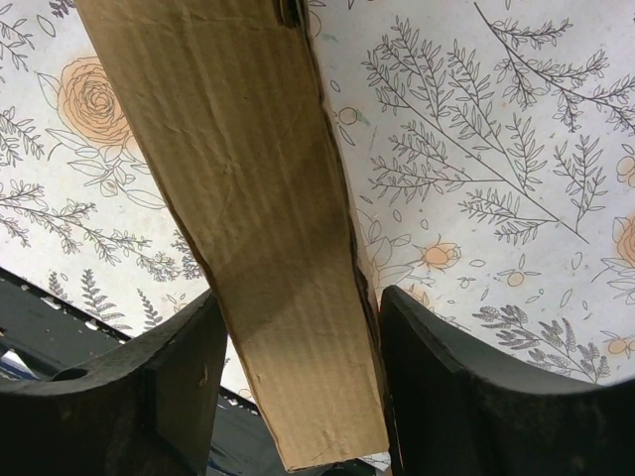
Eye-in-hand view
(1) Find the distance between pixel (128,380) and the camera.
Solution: 6.9 cm.
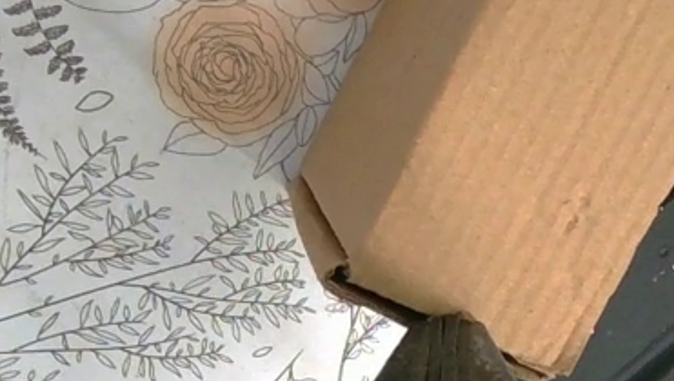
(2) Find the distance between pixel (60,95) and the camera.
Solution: 21.6 cm.
